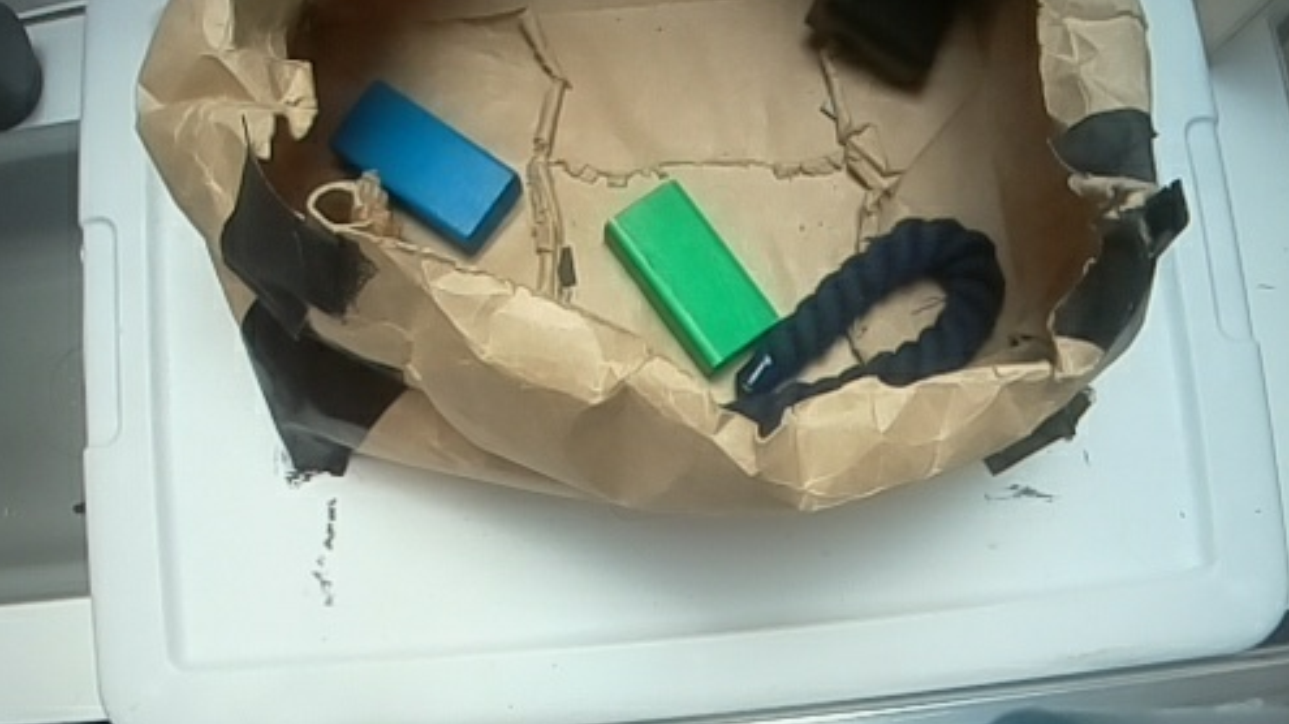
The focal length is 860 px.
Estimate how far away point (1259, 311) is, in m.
0.297
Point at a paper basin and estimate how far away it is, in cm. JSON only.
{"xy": [602, 410], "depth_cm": 20.1}
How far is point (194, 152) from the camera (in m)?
0.208
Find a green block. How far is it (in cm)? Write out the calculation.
Pixel: (696, 277)
Edges: (633, 201), (746, 351)
Apparent size = sqrt((746 - 633)^2 + (351 - 201)^2) = 188 px
True size: about 6.5 cm
Distance from the camera = focal length * true size / apparent size = 860 * 6.5 / 188 = 29.7 cm
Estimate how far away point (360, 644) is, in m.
0.300
